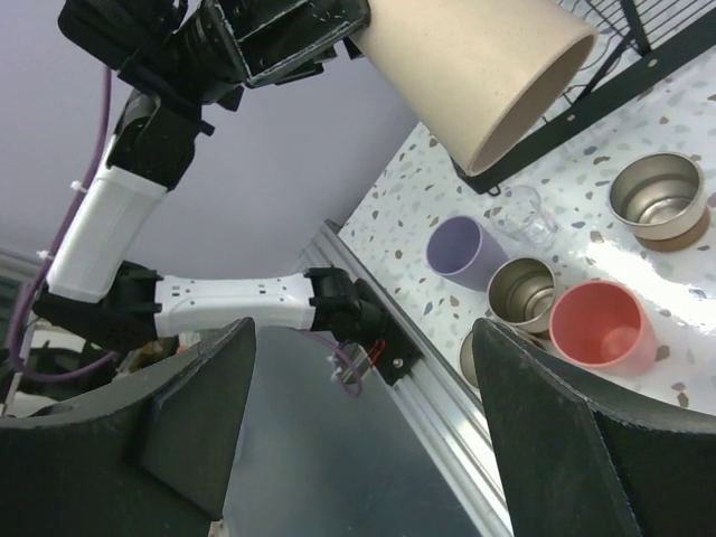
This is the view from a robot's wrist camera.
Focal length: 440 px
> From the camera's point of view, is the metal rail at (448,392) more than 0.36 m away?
Yep.
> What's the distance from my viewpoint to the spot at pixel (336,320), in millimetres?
597
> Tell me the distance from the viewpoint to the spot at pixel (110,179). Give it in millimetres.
374
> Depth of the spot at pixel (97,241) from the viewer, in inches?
16.3
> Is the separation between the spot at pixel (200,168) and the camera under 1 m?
Yep.
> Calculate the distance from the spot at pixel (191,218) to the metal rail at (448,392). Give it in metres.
0.527
